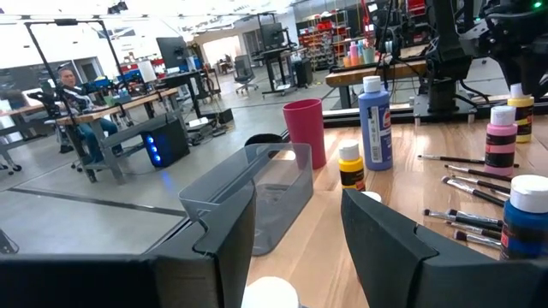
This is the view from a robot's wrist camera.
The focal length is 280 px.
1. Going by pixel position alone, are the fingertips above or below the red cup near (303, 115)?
Below
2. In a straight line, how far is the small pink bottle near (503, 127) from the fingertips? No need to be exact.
0.41 m
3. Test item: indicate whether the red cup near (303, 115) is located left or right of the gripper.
Right
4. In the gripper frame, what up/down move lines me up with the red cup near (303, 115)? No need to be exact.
0.05 m down
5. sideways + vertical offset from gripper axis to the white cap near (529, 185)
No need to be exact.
0.18 m to the right / 0.04 m down
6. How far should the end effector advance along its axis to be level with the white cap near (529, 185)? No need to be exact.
0.09 m
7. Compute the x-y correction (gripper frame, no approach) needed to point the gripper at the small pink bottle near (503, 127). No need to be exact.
0.30 m to the right / 0.04 m down
